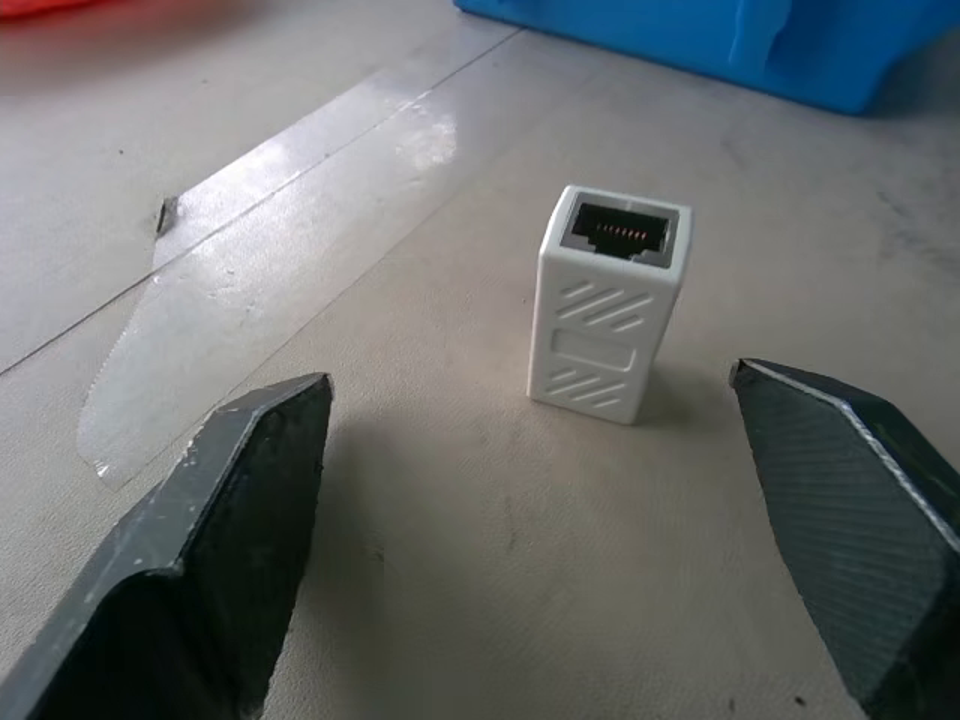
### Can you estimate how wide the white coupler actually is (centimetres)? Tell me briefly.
Around 2.0 centimeters, I'd say.

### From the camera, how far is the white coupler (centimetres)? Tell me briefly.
Maybe 8.7 centimeters.

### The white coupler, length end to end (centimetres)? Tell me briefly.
close to 3.7 centimeters

